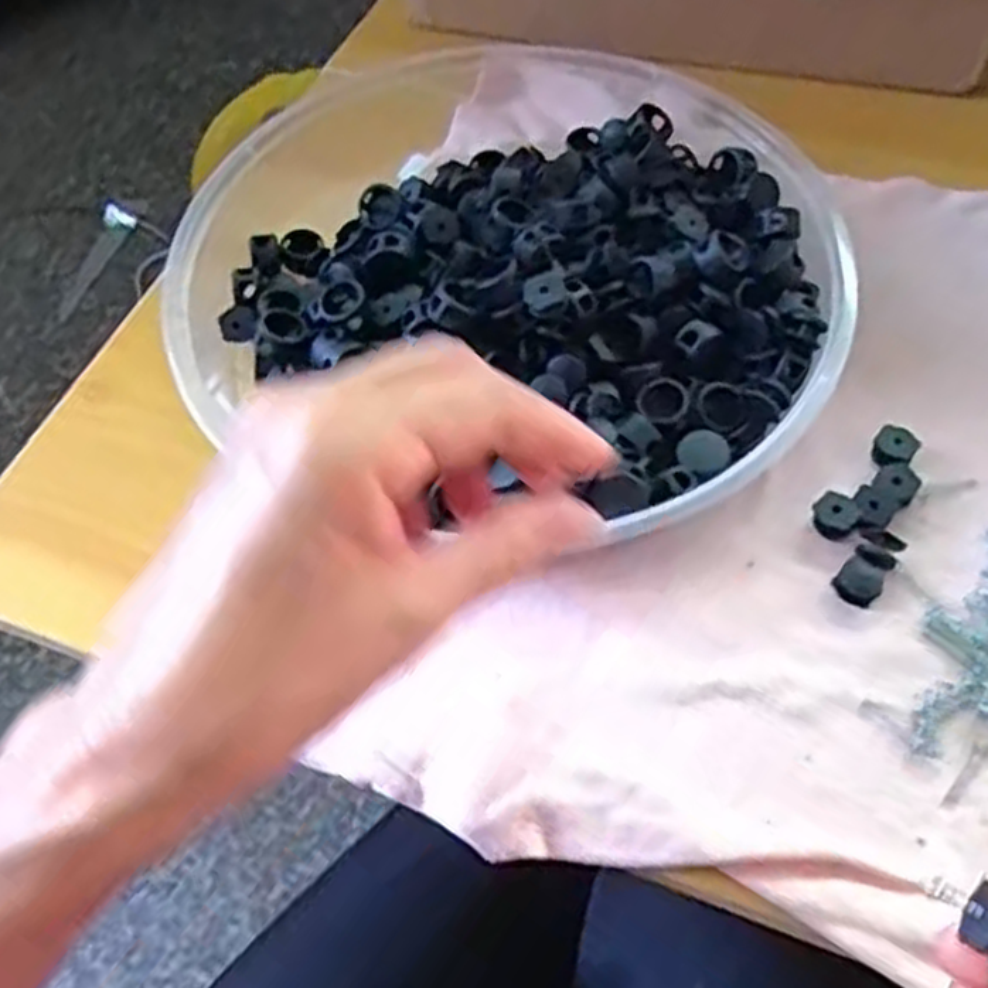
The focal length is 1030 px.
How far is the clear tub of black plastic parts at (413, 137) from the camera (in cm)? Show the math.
Edges: (158, 290), (860, 290)
True span ~ 26.3 cm
Span in the image = 860 - 158 = 702 px
Depth = focal length * true span / span in the image = 1030 * 26.3 / 702 = 38.6 cm
